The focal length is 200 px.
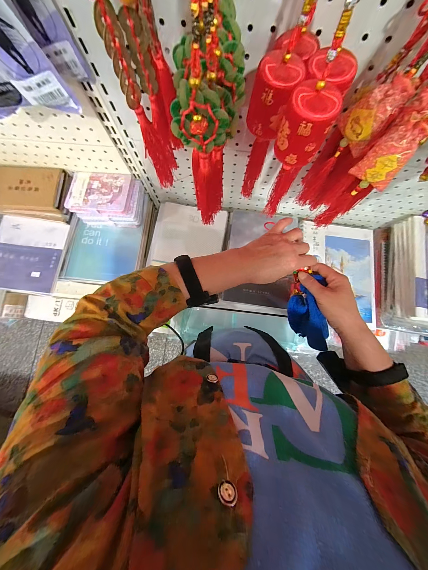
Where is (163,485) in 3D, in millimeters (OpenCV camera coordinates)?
(-37, 145, 146)

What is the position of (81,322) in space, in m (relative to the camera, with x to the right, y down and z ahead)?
(-0.144, 0.041, 0.221)

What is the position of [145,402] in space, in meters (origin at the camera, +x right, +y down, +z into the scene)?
(-0.067, 0.116, 0.200)

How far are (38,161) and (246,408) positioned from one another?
665mm

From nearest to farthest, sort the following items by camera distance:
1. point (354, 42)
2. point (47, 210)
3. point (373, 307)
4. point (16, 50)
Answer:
point (16, 50) < point (354, 42) < point (47, 210) < point (373, 307)

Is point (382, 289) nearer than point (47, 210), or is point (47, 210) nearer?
point (47, 210)

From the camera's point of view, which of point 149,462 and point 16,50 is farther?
point 16,50

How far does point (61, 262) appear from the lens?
512mm

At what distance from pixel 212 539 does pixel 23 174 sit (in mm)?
701

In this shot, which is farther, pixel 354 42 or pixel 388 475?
pixel 354 42

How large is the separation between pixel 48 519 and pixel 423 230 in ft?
2.483

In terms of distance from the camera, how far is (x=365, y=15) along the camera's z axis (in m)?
0.207

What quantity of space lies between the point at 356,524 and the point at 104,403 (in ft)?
0.733

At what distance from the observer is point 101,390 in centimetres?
18.5

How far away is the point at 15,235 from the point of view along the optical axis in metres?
0.518

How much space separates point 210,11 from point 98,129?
340 mm

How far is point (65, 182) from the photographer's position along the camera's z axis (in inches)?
19.56

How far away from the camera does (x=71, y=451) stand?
146 mm

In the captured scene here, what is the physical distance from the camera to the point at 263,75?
198 millimetres

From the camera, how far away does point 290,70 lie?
19.6cm

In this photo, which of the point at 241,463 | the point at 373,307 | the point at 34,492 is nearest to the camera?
the point at 34,492

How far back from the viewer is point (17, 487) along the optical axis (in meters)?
0.129

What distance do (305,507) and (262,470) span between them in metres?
0.037
